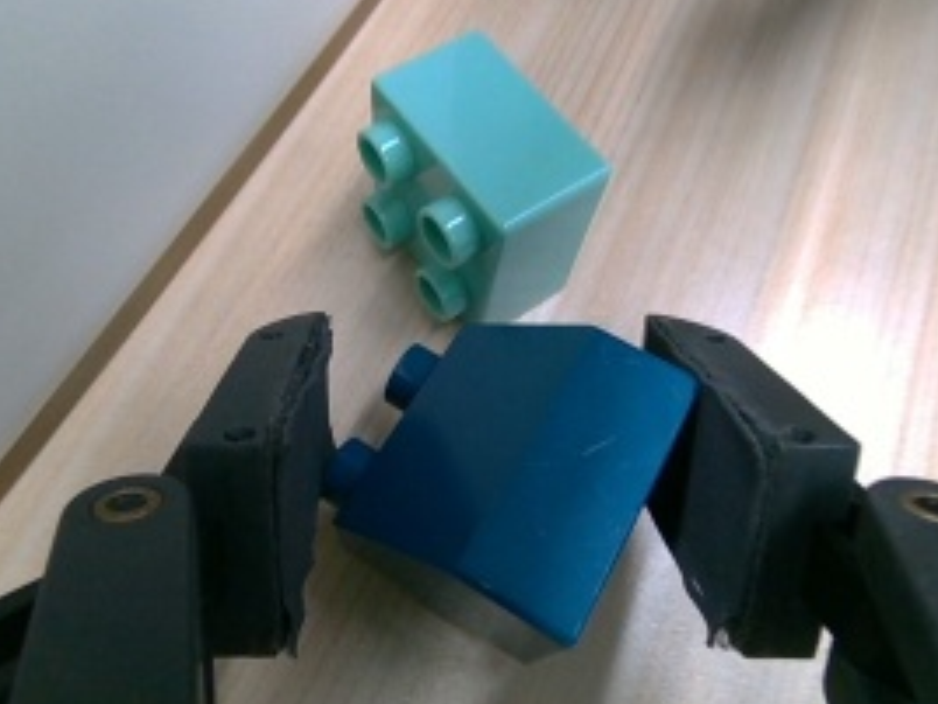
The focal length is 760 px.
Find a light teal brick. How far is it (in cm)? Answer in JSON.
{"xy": [495, 183], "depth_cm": 10.0}
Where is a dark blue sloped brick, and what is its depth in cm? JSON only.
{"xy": [523, 464], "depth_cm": 7.0}
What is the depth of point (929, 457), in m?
0.119
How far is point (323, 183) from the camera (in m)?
0.138
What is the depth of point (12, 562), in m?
0.107
